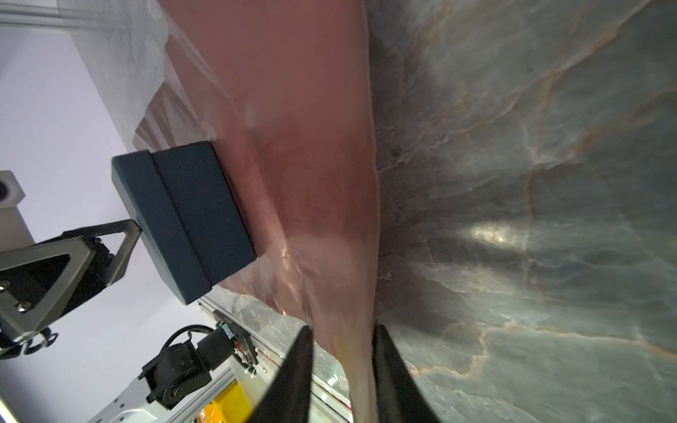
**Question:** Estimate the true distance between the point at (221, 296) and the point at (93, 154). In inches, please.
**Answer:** 20.0 in

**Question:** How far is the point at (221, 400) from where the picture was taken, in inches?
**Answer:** 27.7 in

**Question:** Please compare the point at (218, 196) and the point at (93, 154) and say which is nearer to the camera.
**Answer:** The point at (218, 196)

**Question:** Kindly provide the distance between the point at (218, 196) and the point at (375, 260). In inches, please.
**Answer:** 6.8 in

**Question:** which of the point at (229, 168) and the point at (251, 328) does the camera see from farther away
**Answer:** The point at (251, 328)

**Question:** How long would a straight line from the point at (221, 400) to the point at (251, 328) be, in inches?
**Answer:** 19.7 in

